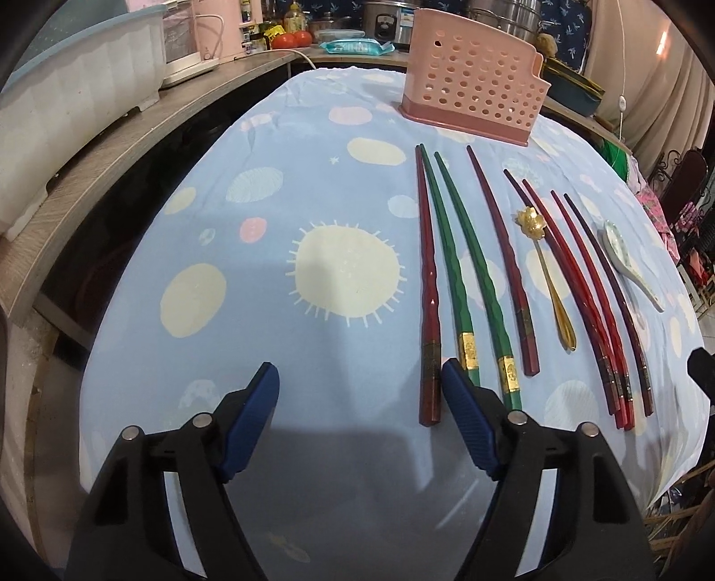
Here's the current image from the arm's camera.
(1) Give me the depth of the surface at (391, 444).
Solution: Approximately 4.1 in.
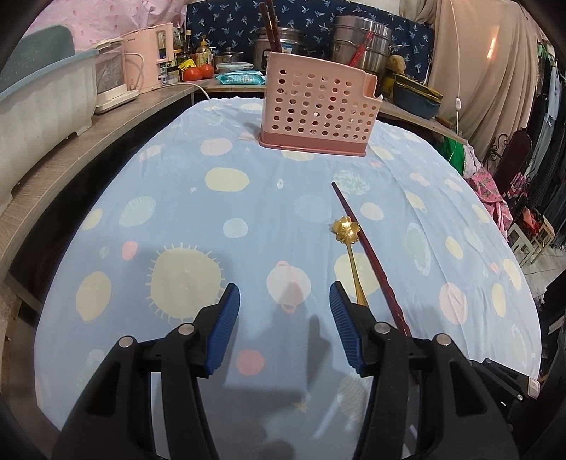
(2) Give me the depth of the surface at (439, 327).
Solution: Approximately 5.7 in.
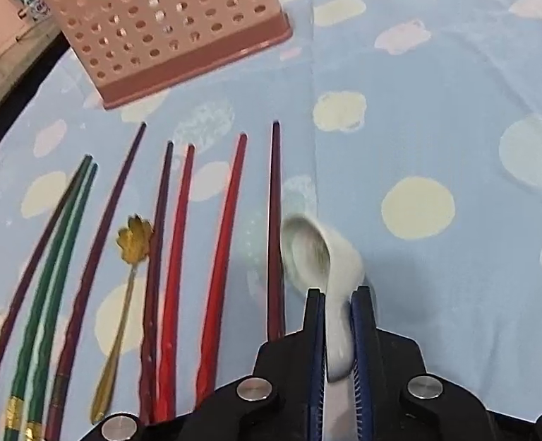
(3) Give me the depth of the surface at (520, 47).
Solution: Approximately 9.1 in.
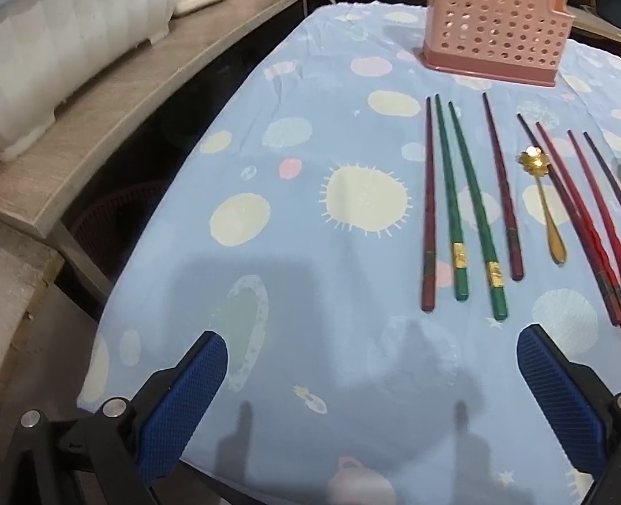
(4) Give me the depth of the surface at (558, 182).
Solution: Approximately 9.4 in.
